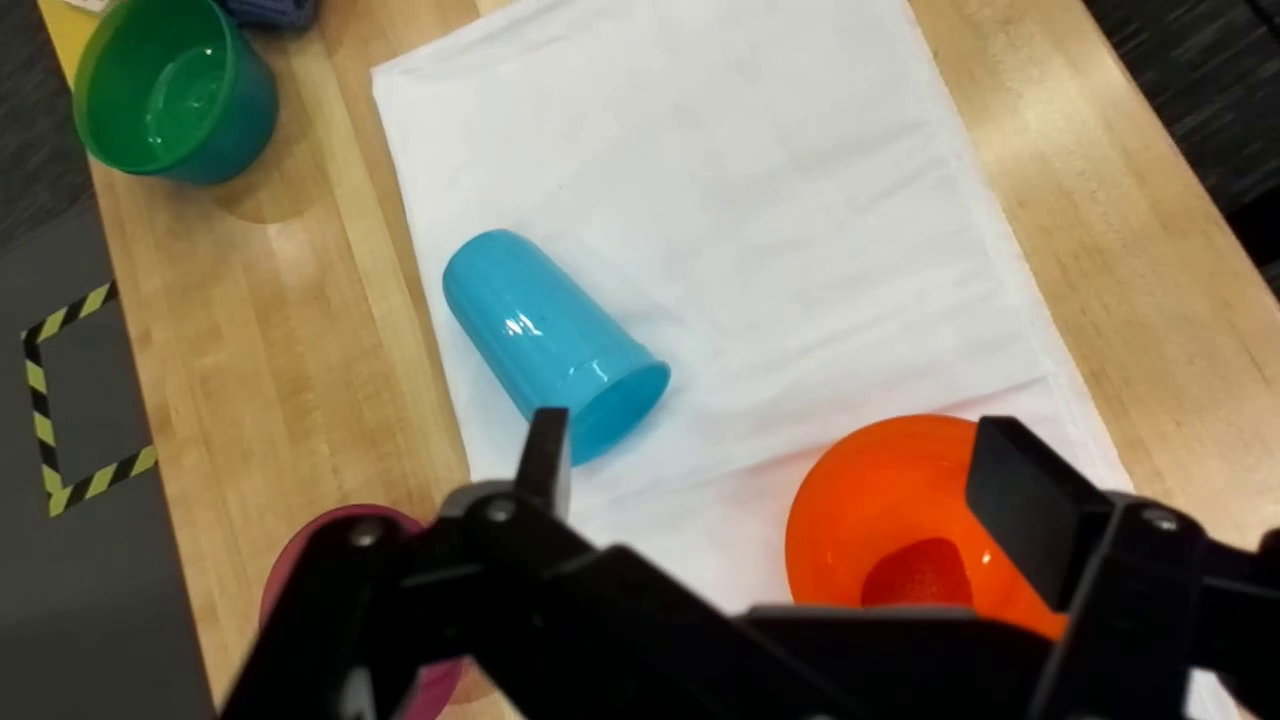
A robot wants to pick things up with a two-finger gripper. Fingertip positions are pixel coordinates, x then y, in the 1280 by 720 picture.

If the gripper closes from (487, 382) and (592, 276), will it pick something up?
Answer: Yes

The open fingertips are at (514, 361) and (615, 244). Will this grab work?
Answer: No

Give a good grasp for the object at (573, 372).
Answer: [[487, 391], [597, 275]]

